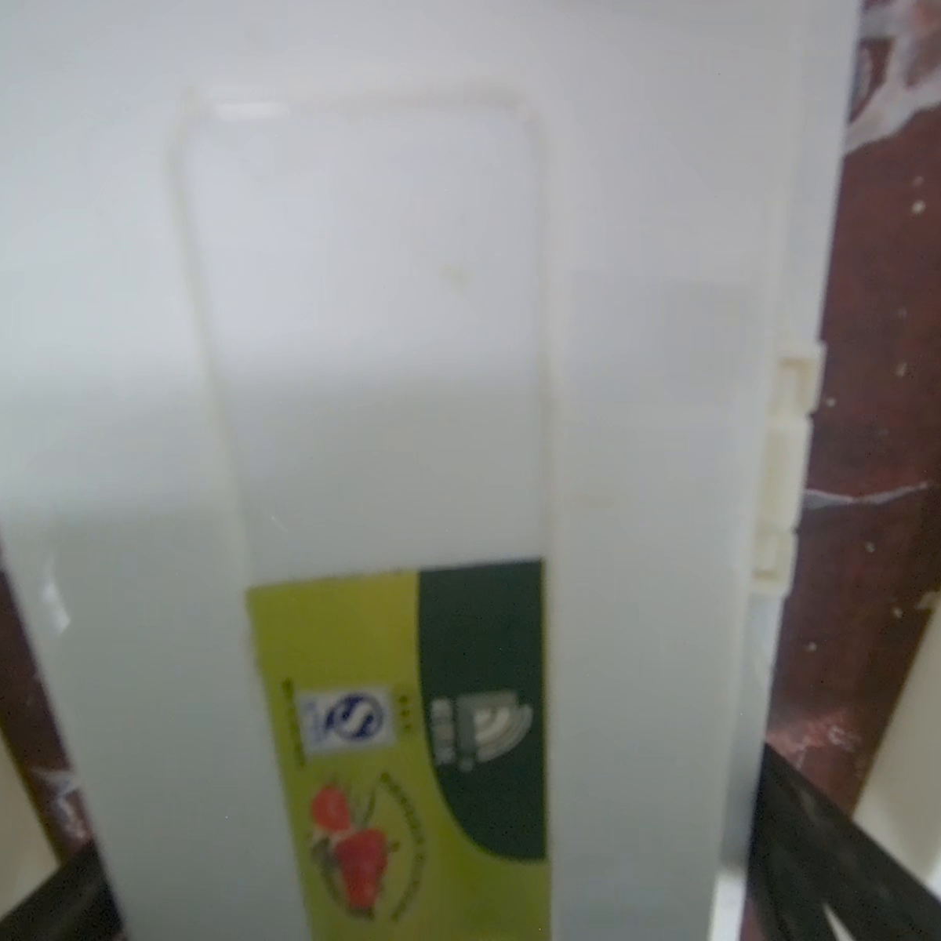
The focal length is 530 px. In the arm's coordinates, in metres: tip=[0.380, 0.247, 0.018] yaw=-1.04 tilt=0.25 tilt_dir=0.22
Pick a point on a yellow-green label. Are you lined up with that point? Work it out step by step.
Yellow-green label: pixel (402, 661)
Going straight down, the gripper lands at: (479, 765)
Gap right in the image ~ -0.010 m
Gap up in the image ~ 0.037 m
Image right, in the arm's axes = (cos(yaw), sin(yaw)) = (cos(-1.04), sin(-1.04)) = (0.506, -0.862)
Image up, in the arm's axes = (-sin(yaw), cos(yaw)) = (0.862, 0.506)
Move = gap right * image right + gap up * image up = -0.010 * (0.506, -0.862) + 0.037 * (0.862, 0.506) = (0.027, 0.027) m
Target = tip + move = (0.380, 0.247) + (0.027, 0.027) = (0.407, 0.274) m
Length of the move = sqrt(0.027**2 + 0.027**2) = 0.038 m
Lined up (within 0.02 m)? 0.038 >= 0.02, so no
